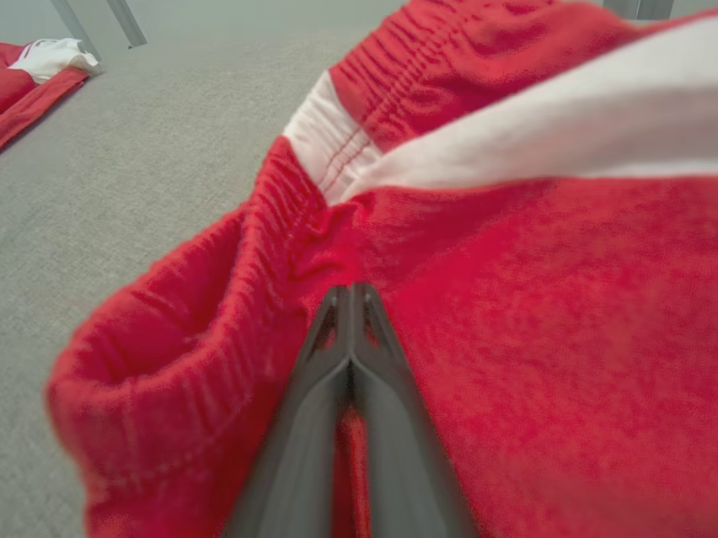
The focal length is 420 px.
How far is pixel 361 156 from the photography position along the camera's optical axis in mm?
123

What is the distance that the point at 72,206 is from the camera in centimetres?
20.8

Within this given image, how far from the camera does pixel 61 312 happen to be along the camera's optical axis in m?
0.154

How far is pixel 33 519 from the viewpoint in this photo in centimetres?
10.6

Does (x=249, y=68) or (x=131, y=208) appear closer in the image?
(x=131, y=208)

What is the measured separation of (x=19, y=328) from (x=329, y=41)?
0.895 feet

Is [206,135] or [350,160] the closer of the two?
[350,160]

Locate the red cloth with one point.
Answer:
(596, 299)

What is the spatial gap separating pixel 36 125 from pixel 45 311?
251 millimetres

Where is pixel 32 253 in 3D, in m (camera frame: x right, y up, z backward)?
(-0.157, 0.008, -0.188)

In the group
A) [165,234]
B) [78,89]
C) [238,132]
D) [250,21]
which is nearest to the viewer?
[165,234]

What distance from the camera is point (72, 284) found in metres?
0.164

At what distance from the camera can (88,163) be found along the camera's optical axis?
0.240 meters

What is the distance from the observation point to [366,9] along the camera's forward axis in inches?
24.50

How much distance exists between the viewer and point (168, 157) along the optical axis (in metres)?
0.218

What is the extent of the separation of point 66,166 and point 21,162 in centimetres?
6.1

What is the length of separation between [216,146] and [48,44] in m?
0.349

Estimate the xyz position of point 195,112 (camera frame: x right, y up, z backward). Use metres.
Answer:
(-0.103, 0.099, -0.253)
